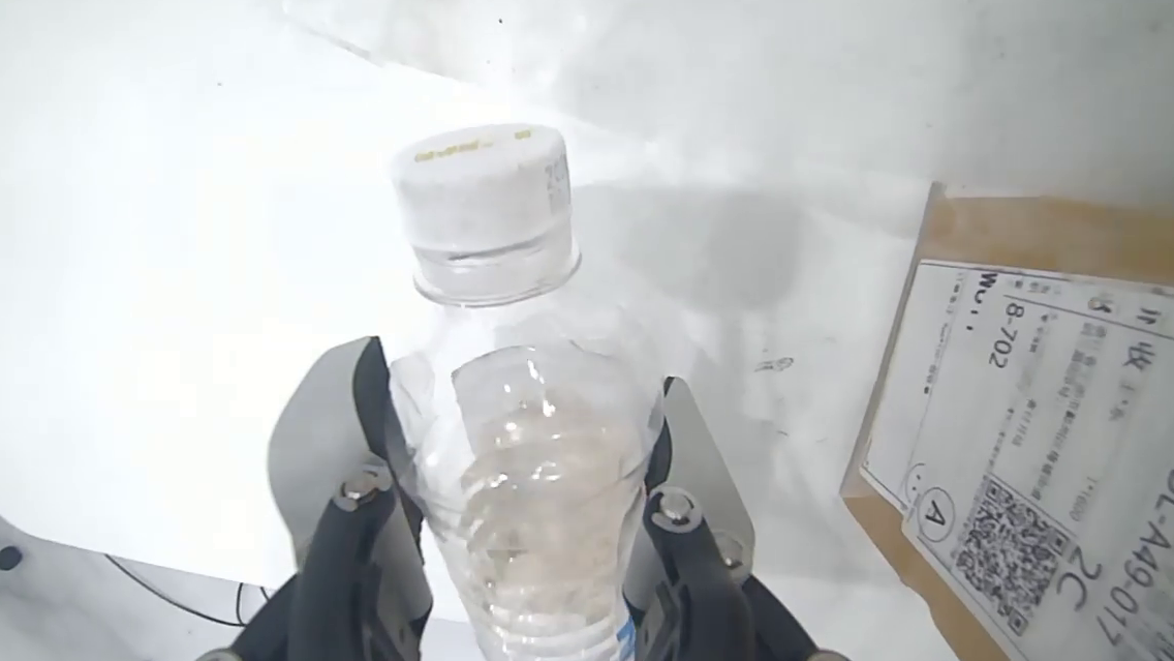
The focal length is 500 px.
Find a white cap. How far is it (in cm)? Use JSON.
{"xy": [488, 182], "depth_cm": 7.9}
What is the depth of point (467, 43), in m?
0.157
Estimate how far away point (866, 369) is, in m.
0.174
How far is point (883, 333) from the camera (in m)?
0.168
